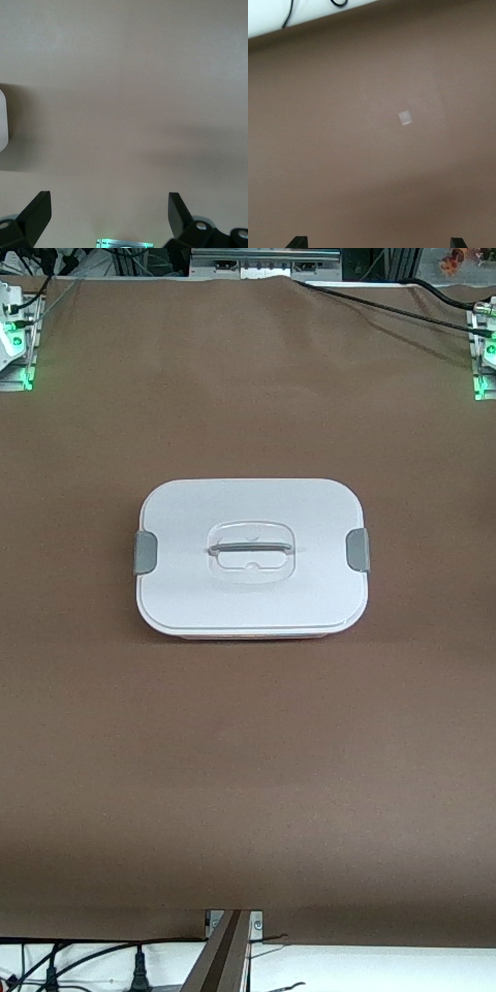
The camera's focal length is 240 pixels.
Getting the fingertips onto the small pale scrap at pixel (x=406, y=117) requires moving 0.035 meters to the right, 0.107 meters up and 0.405 meters forward.
